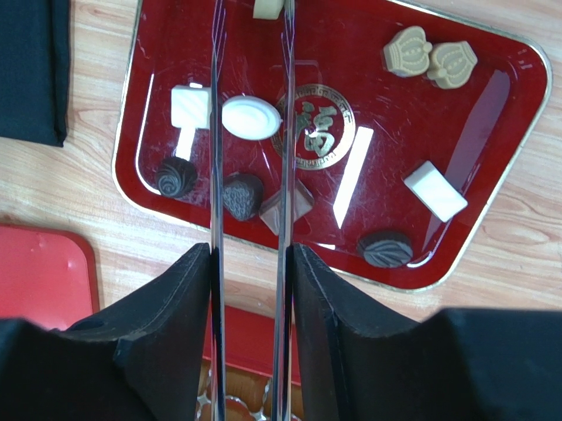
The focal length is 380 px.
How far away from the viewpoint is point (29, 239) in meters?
0.286

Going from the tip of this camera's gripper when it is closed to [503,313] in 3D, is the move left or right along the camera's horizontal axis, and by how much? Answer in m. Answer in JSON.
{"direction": "right", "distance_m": 0.034}

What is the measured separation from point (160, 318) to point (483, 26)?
0.239m

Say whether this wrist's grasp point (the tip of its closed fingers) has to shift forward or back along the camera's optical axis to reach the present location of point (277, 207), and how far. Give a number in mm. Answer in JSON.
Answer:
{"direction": "forward", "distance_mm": 114}

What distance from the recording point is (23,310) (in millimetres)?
309

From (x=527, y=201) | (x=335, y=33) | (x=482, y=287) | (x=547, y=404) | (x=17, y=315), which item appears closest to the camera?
(x=547, y=404)

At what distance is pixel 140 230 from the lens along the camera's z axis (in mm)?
282

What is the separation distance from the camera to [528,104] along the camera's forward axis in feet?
0.772

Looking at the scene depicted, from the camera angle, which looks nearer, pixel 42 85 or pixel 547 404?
pixel 547 404

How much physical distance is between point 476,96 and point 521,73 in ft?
0.087

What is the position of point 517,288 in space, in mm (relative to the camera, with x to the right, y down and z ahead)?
(171, 57, 287)

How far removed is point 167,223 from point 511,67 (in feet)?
0.805

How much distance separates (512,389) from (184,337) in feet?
0.255

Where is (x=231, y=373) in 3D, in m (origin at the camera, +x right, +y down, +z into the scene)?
(-0.037, 0.121, 0.277)

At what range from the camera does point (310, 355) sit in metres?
0.096

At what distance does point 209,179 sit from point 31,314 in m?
0.207

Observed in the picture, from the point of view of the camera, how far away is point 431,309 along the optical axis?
11.63 inches

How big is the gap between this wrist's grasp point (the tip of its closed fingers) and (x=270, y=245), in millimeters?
124

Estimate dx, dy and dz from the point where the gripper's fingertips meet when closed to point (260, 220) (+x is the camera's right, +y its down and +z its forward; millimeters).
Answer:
(-2, -9, 120)

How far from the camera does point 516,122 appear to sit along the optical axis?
0.786ft

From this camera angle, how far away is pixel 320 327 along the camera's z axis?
81 mm

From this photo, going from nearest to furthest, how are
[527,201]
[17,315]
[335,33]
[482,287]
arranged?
[335,33] < [527,201] < [482,287] < [17,315]

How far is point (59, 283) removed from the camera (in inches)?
11.76

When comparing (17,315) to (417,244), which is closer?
(417,244)

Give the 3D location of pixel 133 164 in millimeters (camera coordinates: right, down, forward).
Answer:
(-104, -33, 257)

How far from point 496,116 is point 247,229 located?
6.92 inches

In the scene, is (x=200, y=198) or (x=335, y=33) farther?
(x=200, y=198)
